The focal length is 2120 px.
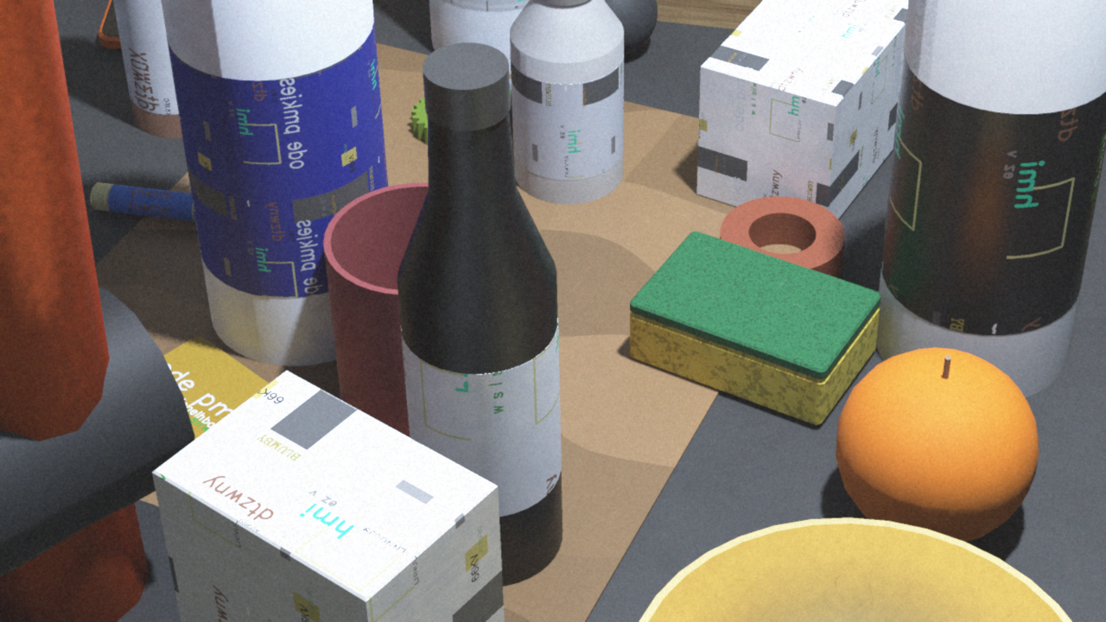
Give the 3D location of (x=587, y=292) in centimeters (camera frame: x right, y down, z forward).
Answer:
(1.7, -0.9, 100.6)

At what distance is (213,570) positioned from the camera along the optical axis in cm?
68.6

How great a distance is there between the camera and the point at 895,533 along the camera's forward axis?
80.1 centimetres

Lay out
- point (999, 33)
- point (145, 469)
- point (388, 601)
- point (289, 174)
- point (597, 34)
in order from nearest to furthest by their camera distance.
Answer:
point (388, 601), point (145, 469), point (999, 33), point (289, 174), point (597, 34)

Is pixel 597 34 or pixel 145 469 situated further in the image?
pixel 597 34

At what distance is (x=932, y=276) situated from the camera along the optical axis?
0.909 m

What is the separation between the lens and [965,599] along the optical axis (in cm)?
79.7

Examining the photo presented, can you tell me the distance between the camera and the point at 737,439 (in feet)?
3.044

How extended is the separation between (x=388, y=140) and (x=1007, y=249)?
1.174 ft

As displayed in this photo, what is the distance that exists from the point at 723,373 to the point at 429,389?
18.6 centimetres

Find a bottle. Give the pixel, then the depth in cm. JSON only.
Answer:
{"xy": [484, 310], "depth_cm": 77.1}

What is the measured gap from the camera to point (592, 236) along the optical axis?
1040 millimetres

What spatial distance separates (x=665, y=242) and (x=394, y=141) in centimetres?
16.4

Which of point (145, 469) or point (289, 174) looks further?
point (289, 174)

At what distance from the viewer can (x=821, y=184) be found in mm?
1019

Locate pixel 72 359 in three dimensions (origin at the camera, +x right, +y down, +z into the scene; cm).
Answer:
(-16.3, 1.7, 72.1)

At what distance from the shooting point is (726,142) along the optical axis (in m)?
1.035

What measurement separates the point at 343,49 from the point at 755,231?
24.2 cm
